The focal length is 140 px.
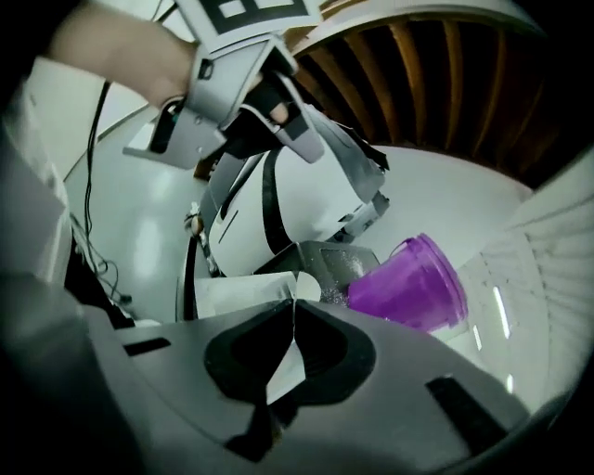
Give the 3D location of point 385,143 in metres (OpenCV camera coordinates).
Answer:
(1.000, -1.009, 1.258)

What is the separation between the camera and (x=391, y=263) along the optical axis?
0.21 meters

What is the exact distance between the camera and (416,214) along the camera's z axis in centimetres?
113.1

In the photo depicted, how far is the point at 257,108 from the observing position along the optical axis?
77mm

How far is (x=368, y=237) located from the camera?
58.27 inches

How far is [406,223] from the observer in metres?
1.20

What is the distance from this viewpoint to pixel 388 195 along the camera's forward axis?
1.31 meters

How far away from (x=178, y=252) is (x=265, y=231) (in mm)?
709

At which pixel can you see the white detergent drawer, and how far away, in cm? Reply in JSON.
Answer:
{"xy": [236, 300], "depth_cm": 16.2}

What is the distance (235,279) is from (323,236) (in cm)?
45.1

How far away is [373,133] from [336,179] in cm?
154.3

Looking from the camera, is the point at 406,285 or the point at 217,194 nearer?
the point at 406,285

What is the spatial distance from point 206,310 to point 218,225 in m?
0.60

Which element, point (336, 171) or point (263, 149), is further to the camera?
point (336, 171)

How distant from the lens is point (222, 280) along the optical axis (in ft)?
0.51

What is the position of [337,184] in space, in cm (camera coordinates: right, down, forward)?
(12.0, -14.4, 39.2)

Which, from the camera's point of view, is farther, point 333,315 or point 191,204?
point 191,204

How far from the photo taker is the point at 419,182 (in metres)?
1.08
